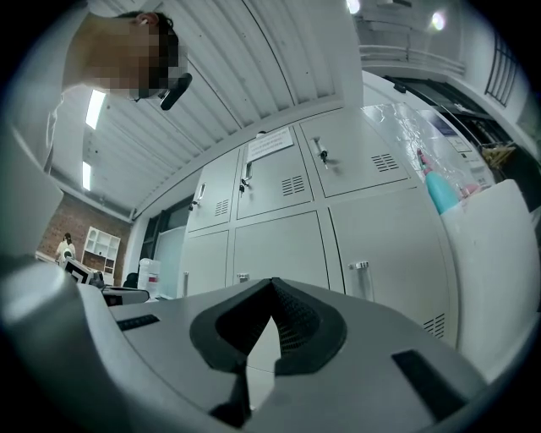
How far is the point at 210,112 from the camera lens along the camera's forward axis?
4.024 ft

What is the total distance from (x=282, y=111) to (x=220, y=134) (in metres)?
0.87

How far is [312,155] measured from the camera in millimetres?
412

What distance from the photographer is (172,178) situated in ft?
6.58

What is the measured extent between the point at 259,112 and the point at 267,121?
16.6 centimetres

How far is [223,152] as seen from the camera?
1.50 meters

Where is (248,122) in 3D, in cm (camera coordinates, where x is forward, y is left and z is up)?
(141.1, 28.6, 119.3)

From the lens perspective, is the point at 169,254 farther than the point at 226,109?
Yes

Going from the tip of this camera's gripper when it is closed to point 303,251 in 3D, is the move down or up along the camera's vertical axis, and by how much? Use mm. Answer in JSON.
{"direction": "down", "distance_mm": 36}

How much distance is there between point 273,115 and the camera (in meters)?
1.33

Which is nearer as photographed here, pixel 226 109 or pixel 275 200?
pixel 275 200

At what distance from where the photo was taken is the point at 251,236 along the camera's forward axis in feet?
1.26

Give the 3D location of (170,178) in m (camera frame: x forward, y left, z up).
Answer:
(2.057, 1.960, 0.731)

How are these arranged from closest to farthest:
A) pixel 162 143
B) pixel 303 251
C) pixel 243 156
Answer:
pixel 303 251, pixel 243 156, pixel 162 143

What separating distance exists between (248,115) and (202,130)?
654 millimetres

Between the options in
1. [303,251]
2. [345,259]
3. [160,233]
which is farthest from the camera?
[160,233]

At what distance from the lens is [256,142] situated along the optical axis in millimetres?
586

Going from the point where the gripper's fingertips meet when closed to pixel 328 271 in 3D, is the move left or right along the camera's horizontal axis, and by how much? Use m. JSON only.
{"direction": "right", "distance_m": 0.136}

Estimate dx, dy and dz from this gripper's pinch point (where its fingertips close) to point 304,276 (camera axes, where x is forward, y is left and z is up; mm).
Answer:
(173, -85, -89)

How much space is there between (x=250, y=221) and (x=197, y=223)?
0.961 feet

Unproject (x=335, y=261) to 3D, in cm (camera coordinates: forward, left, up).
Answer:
(26.4, -14.5, -10.5)

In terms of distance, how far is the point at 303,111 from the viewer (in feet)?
3.81

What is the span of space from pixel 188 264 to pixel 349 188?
64.1 centimetres

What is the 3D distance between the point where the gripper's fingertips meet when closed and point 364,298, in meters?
0.26

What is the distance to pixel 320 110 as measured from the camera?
3.691 feet

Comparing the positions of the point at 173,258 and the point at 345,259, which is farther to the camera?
the point at 173,258

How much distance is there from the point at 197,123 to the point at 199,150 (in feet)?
1.45
